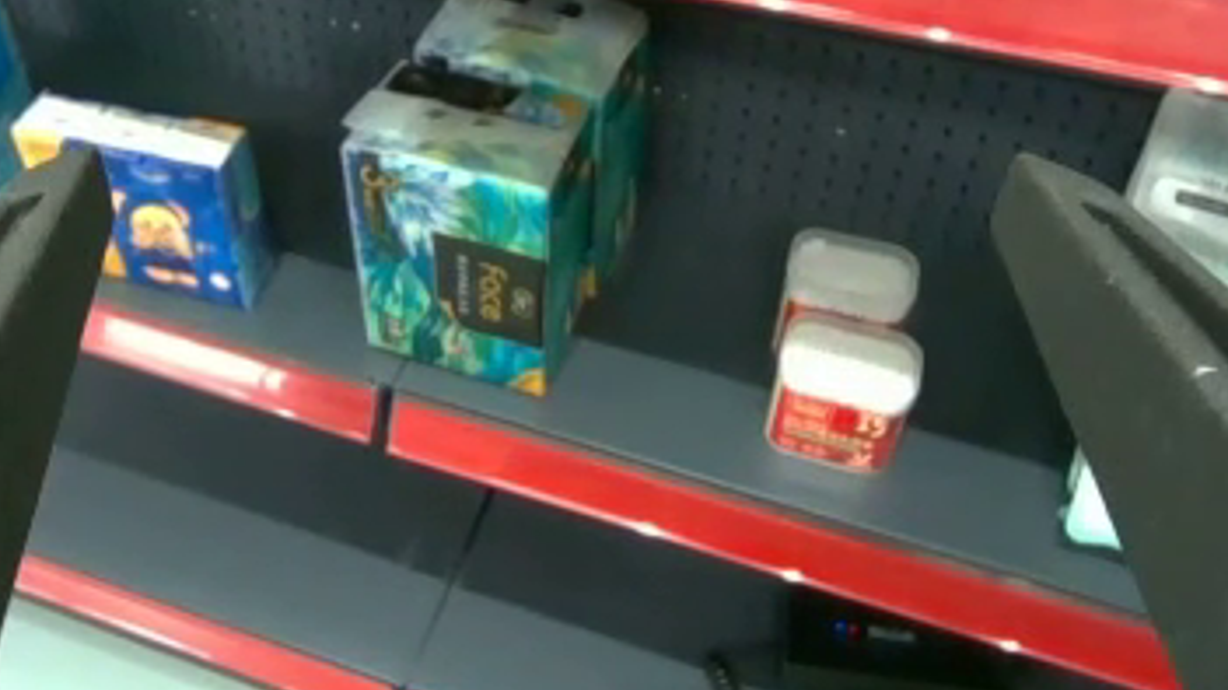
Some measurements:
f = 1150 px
width of the teal box at pixel 463,148 in scene (inches): 5.8
the teal box at pixel 463,148 camera range (inches): 25.7
